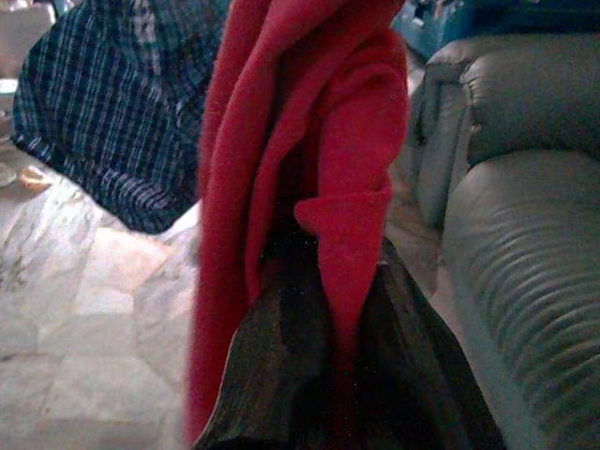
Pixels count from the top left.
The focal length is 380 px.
From this vantage point, how far off is the surface at [16, 269]?
97.8 centimeters
Need to know if the surface at [259, 237] is further from the camera than the surface at [502, 76]. True or false?
False
Quick one: depth of the surface at [359, 103]?
6.7 centimeters
What's the depth to the surface at [77, 113]?
45.0 centimeters
Compute the norm of the vector from the surface at [77, 113] to the surface at [359, 103].
48.3 centimeters
